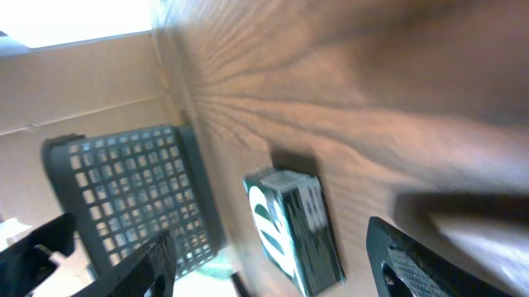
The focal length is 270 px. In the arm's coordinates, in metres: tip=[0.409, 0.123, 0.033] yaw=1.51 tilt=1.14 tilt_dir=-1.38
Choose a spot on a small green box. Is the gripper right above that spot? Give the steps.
Small green box: pixel (283, 190)
Spot straight below the gripper: (364, 203)
Gap right in the image ≈ -0.031 m
Gap up in the image ≈ -0.015 m, ignoring height (the point only appears above the landing spot because of the viewpoint)
Image right, in the arm's axes = (cos(yaw), sin(yaw)) = (cos(1.51), sin(1.51)) = (0.061, 0.998)
Image up, in the arm's axes = (-sin(yaw), cos(yaw)) = (-0.998, 0.061)
Move = gap right × image right + gap up × image up = -0.031 × (0.061, 0.998) + (-0.015) × (-0.998, 0.061) = (0.013, -0.032) m
Target = tip + move = (0.409, 0.123) + (0.013, -0.032) = (0.422, 0.091) m
Length of the move = √(0.013² + (-0.032)²) = 0.035 m
Lined up (within 0.02 m)? 0.035 ≥ 0.02, so no
